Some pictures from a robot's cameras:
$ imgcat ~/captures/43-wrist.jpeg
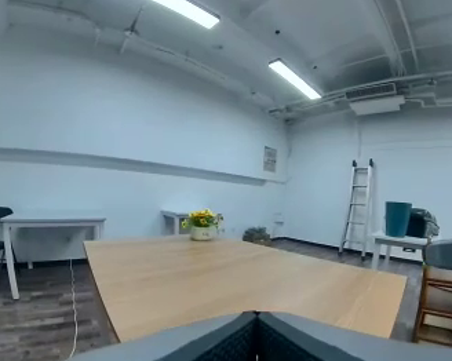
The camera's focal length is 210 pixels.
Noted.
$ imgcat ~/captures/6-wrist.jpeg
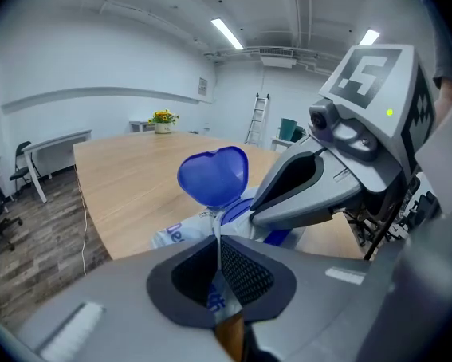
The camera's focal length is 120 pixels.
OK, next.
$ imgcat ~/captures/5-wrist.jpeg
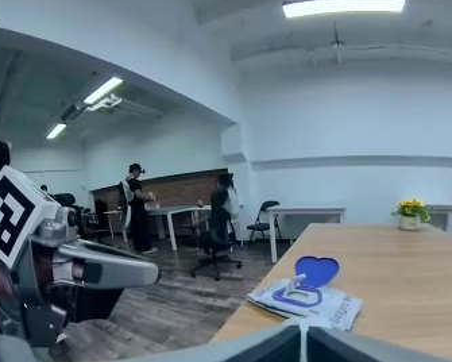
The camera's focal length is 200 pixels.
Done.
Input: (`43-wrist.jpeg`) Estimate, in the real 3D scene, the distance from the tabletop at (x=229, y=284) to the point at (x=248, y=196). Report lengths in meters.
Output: 3.79 m
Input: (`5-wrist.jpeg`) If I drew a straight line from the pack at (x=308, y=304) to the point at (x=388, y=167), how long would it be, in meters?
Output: 3.16 m
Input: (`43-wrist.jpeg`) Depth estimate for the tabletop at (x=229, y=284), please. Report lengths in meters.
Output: 0.54 m
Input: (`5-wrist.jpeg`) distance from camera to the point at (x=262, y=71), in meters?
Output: 3.47 m
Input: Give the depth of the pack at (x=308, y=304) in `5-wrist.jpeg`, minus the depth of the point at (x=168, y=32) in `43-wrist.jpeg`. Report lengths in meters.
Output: -2.43 m
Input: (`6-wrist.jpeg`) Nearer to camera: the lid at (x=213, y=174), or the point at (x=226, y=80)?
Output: the lid at (x=213, y=174)
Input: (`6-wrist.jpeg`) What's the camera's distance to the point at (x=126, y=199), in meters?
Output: 0.16 m
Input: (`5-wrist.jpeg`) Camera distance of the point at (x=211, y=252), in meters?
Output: 2.54 m
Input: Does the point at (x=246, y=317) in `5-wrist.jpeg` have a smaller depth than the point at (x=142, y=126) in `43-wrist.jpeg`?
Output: yes
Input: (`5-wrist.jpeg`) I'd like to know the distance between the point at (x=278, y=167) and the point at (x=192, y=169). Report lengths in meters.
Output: 1.75 m
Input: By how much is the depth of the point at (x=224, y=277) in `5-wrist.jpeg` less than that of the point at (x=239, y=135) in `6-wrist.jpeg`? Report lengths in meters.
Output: 1.79 m
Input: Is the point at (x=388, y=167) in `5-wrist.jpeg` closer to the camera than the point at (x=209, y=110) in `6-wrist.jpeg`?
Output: yes
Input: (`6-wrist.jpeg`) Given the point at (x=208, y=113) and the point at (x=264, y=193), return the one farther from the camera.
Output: the point at (x=208, y=113)
